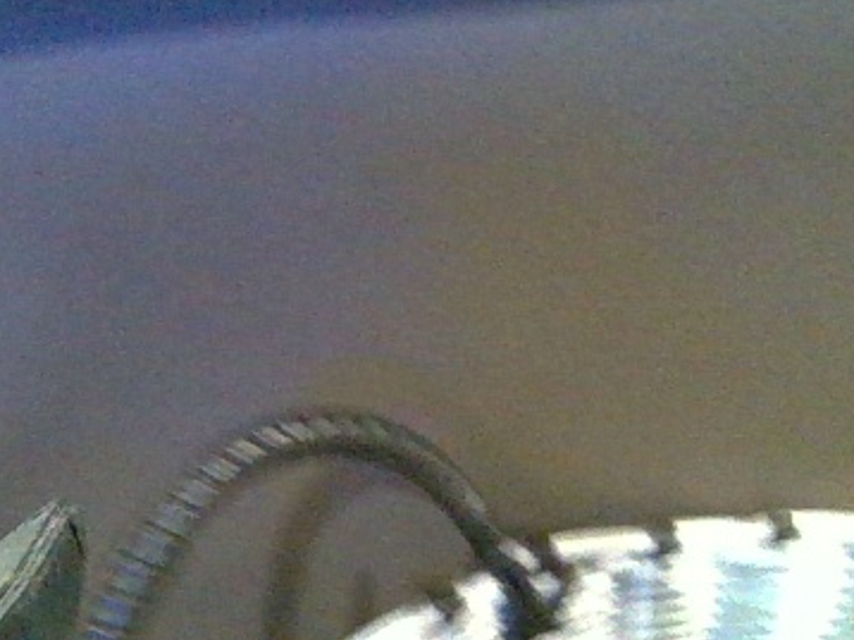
tool tip to the ribbed hose at 306,438 along axis: 0.11 metres
